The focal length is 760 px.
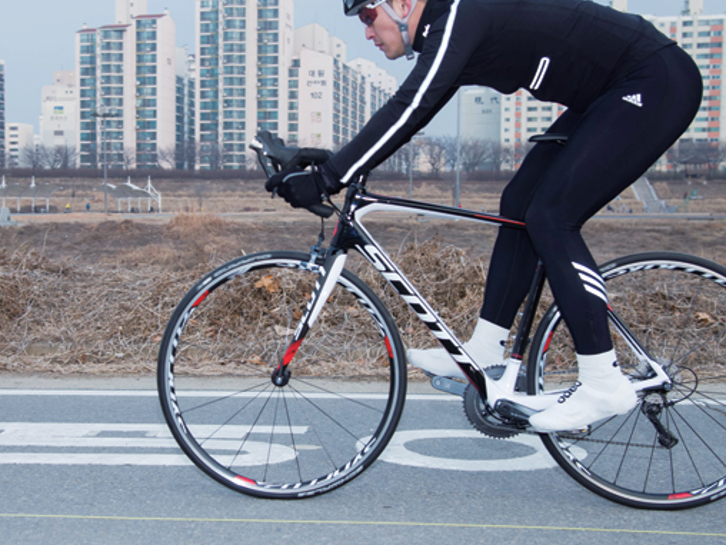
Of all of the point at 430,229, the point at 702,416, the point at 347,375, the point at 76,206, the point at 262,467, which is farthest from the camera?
the point at 76,206

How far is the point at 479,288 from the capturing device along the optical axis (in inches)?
254

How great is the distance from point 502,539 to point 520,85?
1521mm

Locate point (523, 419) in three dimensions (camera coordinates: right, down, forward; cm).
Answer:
(55, 51, 265)

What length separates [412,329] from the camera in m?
5.86

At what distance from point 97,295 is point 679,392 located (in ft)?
16.6

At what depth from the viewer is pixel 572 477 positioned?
2.80 m

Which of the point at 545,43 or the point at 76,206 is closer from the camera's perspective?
the point at 545,43

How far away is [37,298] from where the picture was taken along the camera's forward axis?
20.7 feet

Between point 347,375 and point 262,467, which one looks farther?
point 347,375

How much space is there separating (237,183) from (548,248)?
236 feet

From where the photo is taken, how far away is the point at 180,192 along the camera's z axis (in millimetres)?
69738

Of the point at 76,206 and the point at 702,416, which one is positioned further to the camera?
the point at 76,206

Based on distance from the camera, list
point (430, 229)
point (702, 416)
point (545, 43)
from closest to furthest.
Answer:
point (545, 43)
point (702, 416)
point (430, 229)

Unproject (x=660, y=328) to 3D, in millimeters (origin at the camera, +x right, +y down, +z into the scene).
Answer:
(1200, 225, 3128)

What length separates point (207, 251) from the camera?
12960mm

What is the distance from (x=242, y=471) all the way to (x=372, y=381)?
1960 mm

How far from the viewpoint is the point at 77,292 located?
661cm

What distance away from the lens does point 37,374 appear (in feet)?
16.6

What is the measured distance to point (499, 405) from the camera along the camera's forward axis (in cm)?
267

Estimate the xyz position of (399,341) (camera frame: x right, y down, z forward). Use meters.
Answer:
(0.13, 0.24, 2.70)

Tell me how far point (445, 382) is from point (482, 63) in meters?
1.11

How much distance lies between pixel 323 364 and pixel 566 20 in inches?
125
